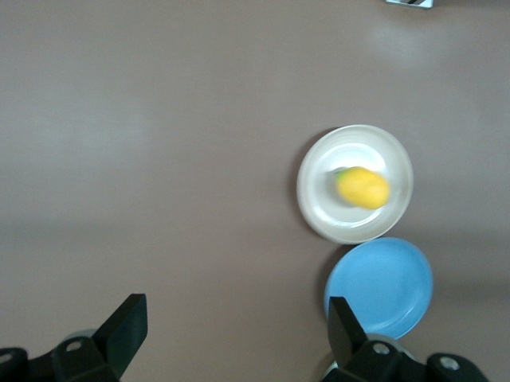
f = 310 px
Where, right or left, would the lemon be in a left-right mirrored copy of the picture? left
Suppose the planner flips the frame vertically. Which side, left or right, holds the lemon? right
